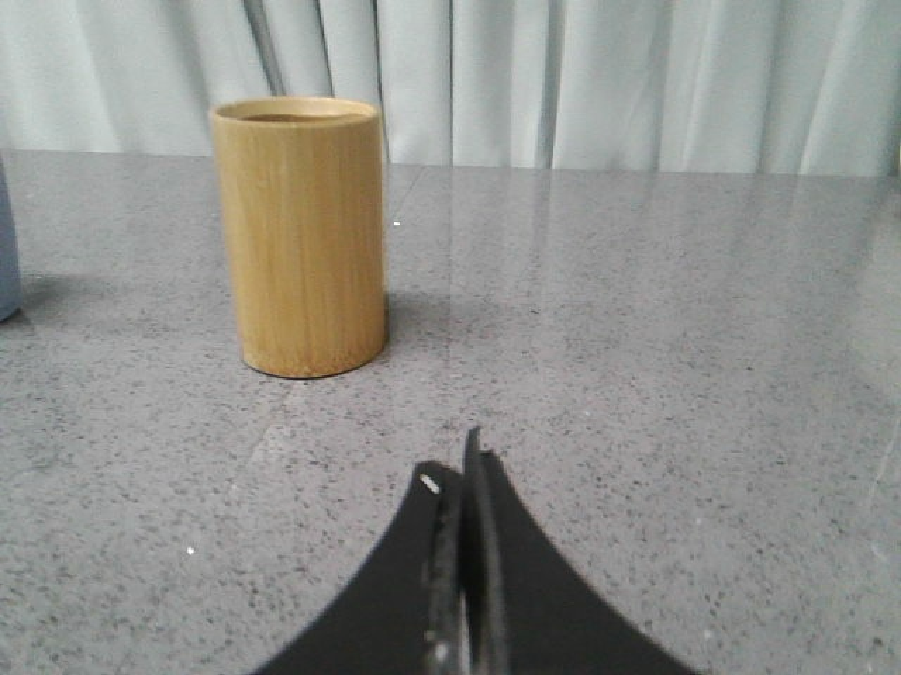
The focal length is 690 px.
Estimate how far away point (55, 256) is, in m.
0.516
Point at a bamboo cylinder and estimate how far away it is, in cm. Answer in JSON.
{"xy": [299, 161], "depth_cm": 31.1}
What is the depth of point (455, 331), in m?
0.410
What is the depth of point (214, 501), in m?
0.278
